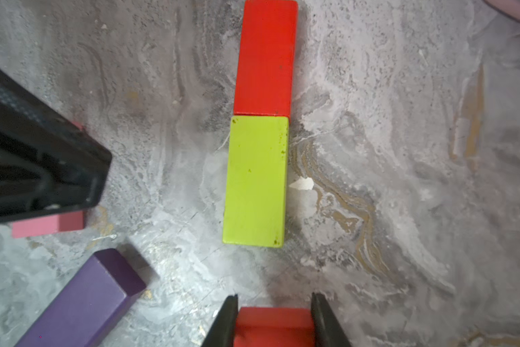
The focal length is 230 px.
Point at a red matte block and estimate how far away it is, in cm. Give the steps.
Pixel: (267, 42)
Edges: (239, 55), (293, 60)
Size in the image = √((293 − 239)² + (60 − 55)²) = 54 px
Physical size ≈ 2.9 cm
Depth = focal length × physical size / size in the image = 230 × 2.9 / 54 = 12.4 cm
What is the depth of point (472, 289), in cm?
11.1
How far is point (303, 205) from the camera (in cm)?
12.3
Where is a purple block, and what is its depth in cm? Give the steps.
Pixel: (105, 287)
Edges: (55, 298), (102, 338)
Size in the image = √((102 − 55)² + (338 − 298)²) = 62 px
Physical size ≈ 3.1 cm
Depth = focal length × physical size / size in the image = 230 × 3.1 / 62 = 11.5 cm
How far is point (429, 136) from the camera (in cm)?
12.1
